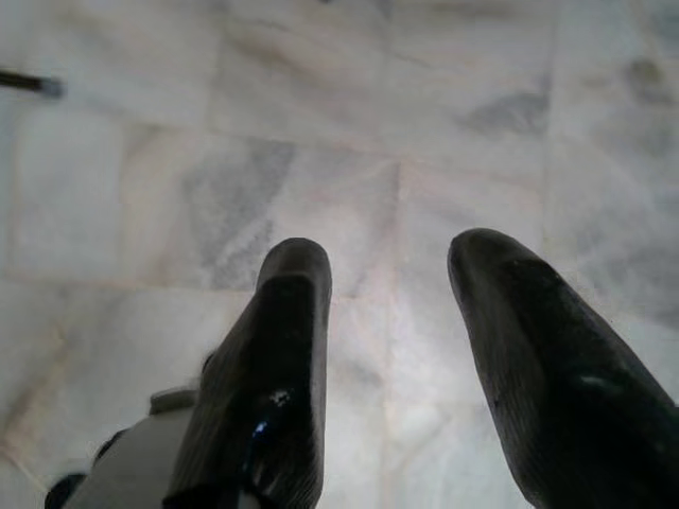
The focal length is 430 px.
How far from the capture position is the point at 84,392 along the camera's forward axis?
0.583 m

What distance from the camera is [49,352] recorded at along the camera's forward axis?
1.913ft

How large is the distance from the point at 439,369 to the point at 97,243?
556mm

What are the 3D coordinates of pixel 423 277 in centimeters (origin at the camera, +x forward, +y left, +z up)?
(68.4, -13.7, -4.4)

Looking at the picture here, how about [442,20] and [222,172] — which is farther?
[442,20]

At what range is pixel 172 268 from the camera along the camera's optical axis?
2.062ft

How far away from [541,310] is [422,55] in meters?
0.841

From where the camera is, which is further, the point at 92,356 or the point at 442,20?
the point at 442,20

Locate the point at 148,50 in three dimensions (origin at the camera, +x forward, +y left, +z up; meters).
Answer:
(0.737, 0.338, 0.355)

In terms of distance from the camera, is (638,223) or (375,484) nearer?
(375,484)

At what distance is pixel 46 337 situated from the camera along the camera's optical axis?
1.922 feet

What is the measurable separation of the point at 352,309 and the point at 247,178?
265 mm

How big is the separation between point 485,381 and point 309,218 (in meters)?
0.597

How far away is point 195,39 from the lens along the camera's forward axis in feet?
2.439

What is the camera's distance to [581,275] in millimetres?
765

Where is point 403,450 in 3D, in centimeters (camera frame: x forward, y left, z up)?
(63.7, -9.8, -30.4)

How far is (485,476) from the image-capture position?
0.650 metres

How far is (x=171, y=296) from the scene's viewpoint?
622 mm

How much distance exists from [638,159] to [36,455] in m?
1.143

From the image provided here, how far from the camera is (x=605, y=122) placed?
0.835m

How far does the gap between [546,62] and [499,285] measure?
3.064ft
